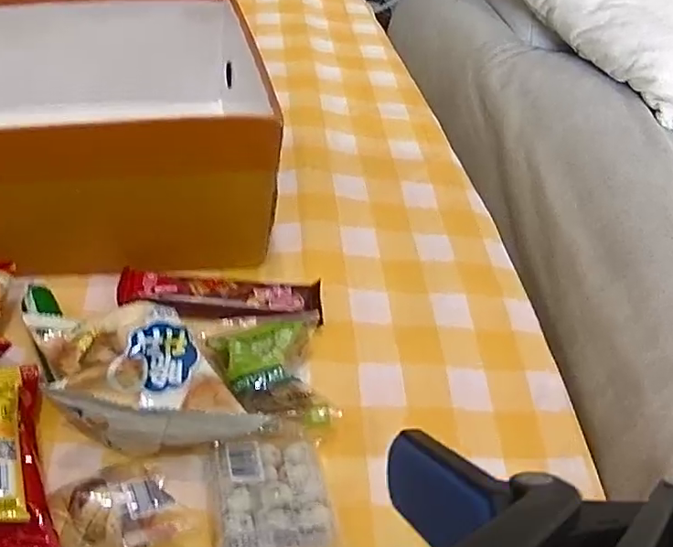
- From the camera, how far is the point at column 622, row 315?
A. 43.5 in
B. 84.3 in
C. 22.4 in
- C
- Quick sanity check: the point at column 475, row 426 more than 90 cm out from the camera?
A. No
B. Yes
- A
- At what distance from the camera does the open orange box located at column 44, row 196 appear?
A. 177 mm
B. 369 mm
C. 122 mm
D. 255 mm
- B
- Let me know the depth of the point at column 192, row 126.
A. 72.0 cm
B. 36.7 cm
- B
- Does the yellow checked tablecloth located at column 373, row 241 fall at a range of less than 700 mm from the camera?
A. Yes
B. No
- A
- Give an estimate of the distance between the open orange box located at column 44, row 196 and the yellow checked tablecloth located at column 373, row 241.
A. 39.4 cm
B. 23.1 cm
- B
